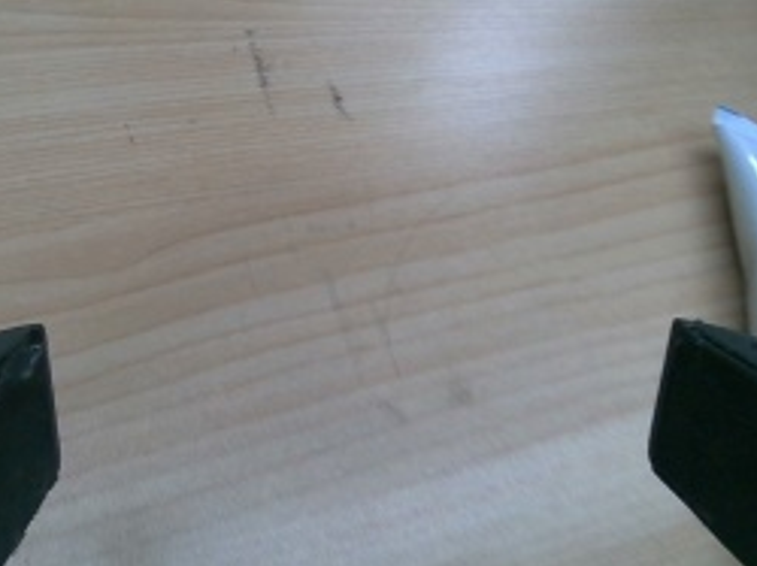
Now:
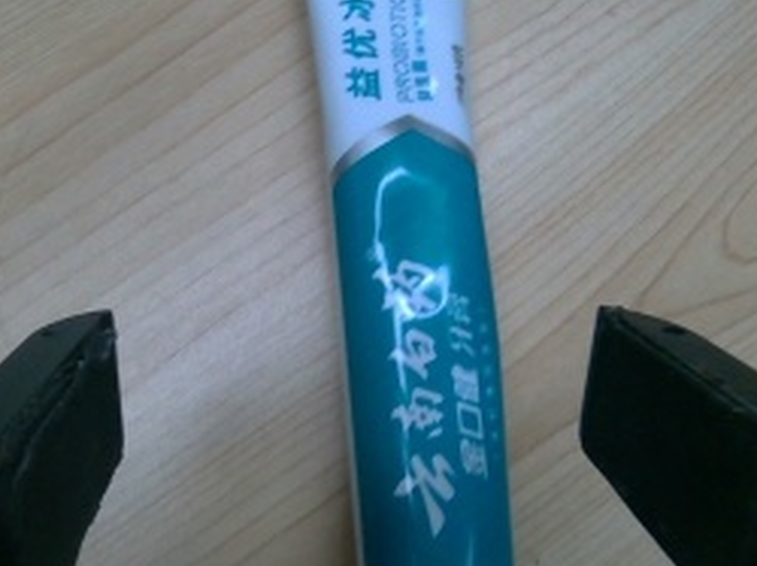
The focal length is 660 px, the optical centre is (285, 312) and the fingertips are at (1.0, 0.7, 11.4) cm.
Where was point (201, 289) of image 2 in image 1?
[598, 378]
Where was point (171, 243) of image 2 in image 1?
[570, 329]
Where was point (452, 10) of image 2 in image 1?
out of view
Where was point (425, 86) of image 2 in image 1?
out of view
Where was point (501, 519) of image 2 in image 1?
out of view
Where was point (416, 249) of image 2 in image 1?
out of view
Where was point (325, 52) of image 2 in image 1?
out of view
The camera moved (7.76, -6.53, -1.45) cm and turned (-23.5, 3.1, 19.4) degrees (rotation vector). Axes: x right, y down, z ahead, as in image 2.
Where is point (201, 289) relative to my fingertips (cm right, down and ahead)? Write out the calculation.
Same point in image 1: (598, 378)
Lens distortion: small
With the camera's turn undone = (598, 378) rotated by (23.5, -3.1, -19.4) degrees = (535, -4)
Shift in x = 535 − 201 = 334 px
Pixels from centre = 535 − 285 = 250 px
Depth = (focal length × move right − pixels from centre × move ahead) / shift = (660 × 7.76 − 250 × (-1.45)) / 334 = (5121.6 − (-362.5)) / 334 = 5484.1 / 334 = 16.4 cm
Right of the camera = (x − centre x) × depth / focal length = (201 − 285) × 16.4 / 660 = -2.1 cm
Down from the camera = (y − centre y) × depth / focal length = (289 − 312) × 16.4 / 660 = -0.6 cm
From the fingertips = (right, down, depth) − fingertips = (-2.1, -0.6, 16.4) − (1.0, 0.7, 11.4) = (-3.1, -1.3, 5.0) cm
Would closing now pinch that exact spot? no
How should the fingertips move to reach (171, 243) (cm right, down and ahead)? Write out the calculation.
Same point in image 1: (570, 329)
Lens distortion: small
With the camera's turn undone = (570, 329) rotated by (23.5, -3.1, -19.4) degrees = (497, -50)
Shift in x = 497 − 171 = 326 px
Pixels from centre = 497 − 285 = 212 px
Depth = (focal length × move right − pixels from centre × move ahead) / shift = (660 × 7.76 − 212 × (-1.45)) / 326 = (5121.6 − (-307.4)) / 326 = 5429 / 326 = 16.7 cm
Right of the camera = (x − centre x) × depth / focal length = (171 − 285) × 16.7 / 660 = -2.9 cm
Down from the camera = (y − centre y) × depth / focal length = (243 − 312) × 16.7 / 660 = -1.7 cm
From the fingertips = (right, down, depth) − fingertips = (-2.9, -1.7, 16.7) − (1.0, 0.7, 11.4) = (-3.9, -2.4, 5.3) cm
Would closing now pinch that exact spot? no
